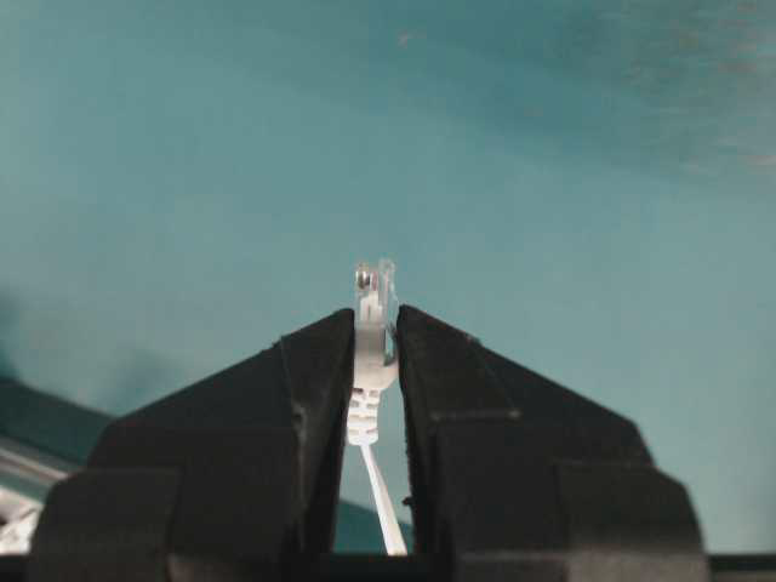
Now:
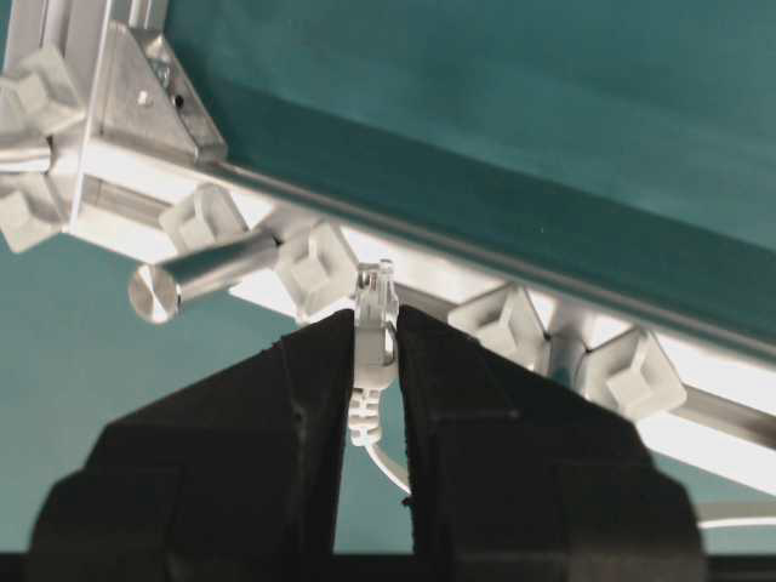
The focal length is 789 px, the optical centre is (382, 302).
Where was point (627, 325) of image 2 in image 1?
out of view
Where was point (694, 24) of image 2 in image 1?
hidden
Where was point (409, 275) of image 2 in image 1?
hidden
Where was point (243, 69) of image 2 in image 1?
out of view
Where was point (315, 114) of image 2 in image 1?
[49, 400]
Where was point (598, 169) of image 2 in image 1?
hidden
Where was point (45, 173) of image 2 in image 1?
out of view
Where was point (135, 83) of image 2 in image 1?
out of view
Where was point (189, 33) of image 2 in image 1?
out of view
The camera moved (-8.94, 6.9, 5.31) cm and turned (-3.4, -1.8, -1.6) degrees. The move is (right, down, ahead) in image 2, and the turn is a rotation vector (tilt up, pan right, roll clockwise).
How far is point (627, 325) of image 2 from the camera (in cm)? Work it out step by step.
Match in image 1: out of view, so can't triangulate
Depth: about 18.6 cm
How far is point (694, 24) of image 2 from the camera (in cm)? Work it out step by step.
Match in image 1: hidden, so can't triangulate
Depth: about 19.7 cm
